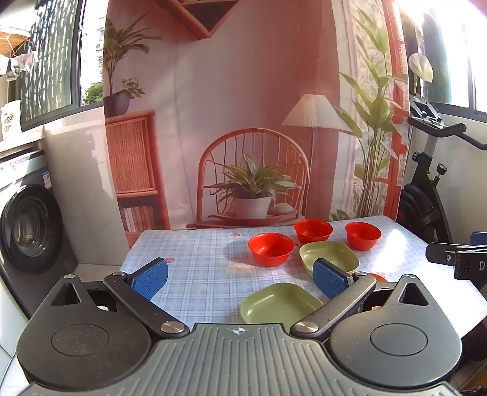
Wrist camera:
The breadth of the small red bowl at [271, 249] is about 0.11m.
Of the exercise bike at [422, 212] and the small red bowl at [271, 249], the one farther from the camera is the exercise bike.
Out of the green plate at [335, 252] and the blue checked cloth at [203, 289], closest to the camera is the blue checked cloth.
